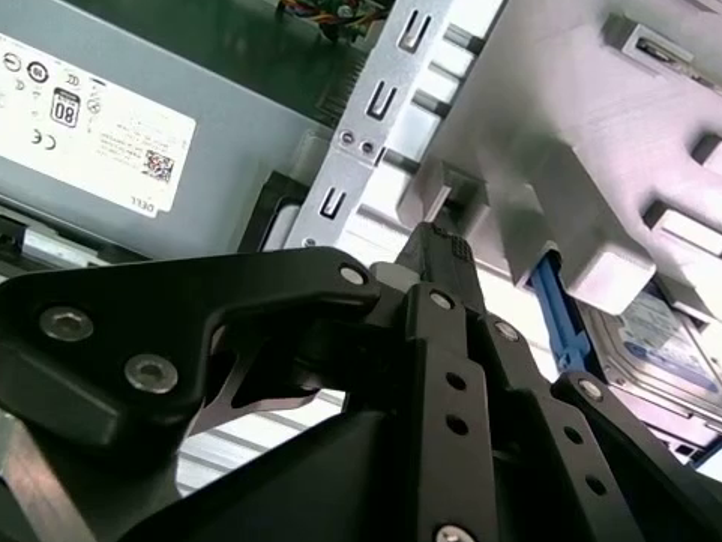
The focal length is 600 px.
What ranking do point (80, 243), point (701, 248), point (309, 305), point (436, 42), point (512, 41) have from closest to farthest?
1. point (309, 305)
2. point (436, 42)
3. point (80, 243)
4. point (512, 41)
5. point (701, 248)

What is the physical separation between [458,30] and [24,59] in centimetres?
21.9

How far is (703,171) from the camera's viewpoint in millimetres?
349

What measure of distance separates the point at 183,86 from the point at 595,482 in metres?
0.17

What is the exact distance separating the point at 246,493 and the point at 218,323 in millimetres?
31

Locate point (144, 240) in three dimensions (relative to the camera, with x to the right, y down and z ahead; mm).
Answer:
(-81, -11, 229)

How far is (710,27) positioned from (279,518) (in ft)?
1.15

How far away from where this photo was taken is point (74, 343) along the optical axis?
0.08 meters

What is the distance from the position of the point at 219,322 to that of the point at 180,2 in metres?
0.24

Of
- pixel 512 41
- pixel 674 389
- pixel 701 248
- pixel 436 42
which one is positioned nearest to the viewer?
pixel 436 42

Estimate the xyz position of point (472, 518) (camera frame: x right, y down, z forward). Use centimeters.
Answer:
(1.3, 2.9, 6.7)

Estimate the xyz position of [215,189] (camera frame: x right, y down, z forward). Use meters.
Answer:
(-0.052, -0.029, 0.217)

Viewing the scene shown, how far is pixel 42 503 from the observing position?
7.3 cm

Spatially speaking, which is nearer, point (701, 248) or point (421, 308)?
point (421, 308)

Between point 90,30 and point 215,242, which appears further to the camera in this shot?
point 215,242

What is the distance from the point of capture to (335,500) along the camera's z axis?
7.1 centimetres

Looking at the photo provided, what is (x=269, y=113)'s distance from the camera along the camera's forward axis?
0.664ft

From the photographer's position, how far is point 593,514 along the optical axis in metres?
0.07

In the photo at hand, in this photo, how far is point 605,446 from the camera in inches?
4.20

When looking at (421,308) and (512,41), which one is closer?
(421,308)

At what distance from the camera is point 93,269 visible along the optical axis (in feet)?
0.29

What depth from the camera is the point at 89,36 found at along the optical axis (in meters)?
0.20

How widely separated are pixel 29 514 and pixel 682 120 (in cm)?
36.5
